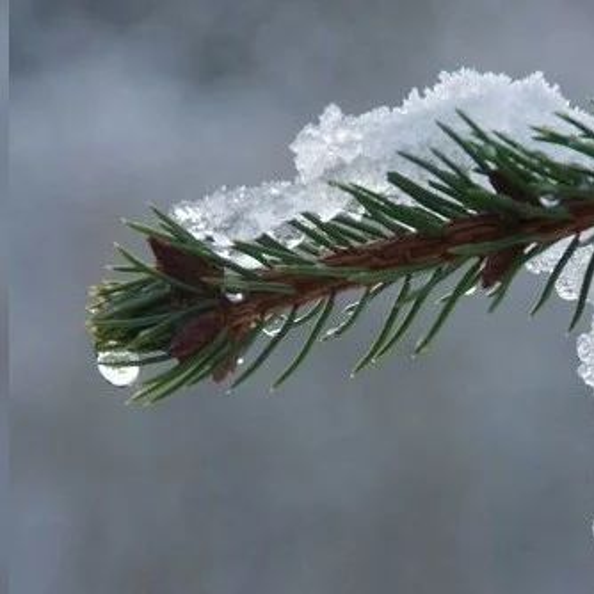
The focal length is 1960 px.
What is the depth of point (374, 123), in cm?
25.3
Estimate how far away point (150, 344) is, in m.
0.24
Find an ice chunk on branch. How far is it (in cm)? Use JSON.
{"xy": [376, 152], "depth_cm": 25.1}
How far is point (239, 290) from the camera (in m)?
0.24
